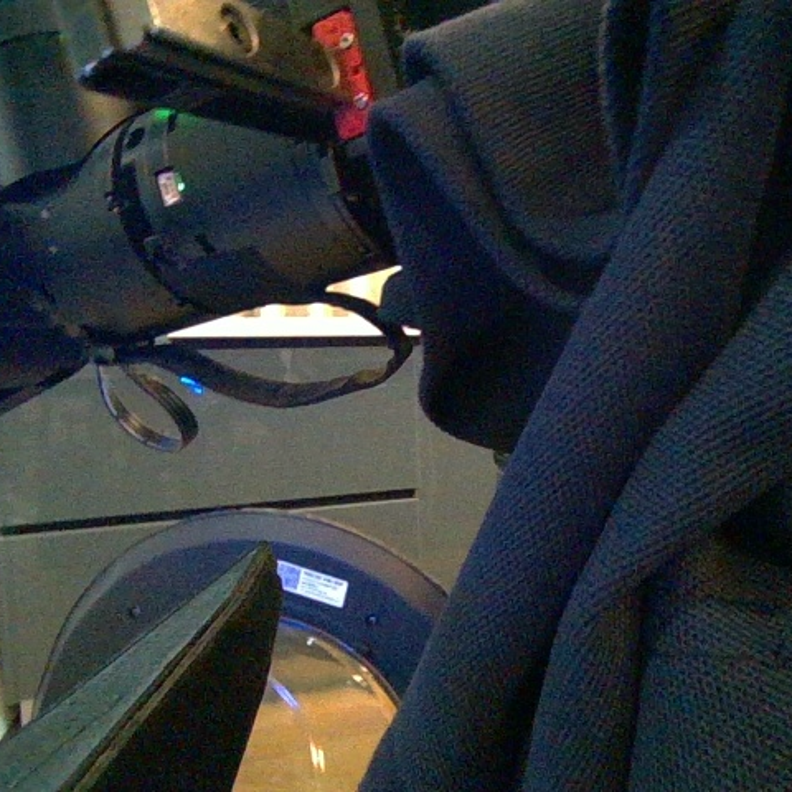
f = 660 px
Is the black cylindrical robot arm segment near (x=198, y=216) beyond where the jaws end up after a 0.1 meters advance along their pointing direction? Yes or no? no
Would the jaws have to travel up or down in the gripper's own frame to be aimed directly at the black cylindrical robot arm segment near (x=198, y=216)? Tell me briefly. It's up.
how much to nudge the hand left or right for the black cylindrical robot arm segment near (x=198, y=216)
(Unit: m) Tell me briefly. 0.066 meters to the left.
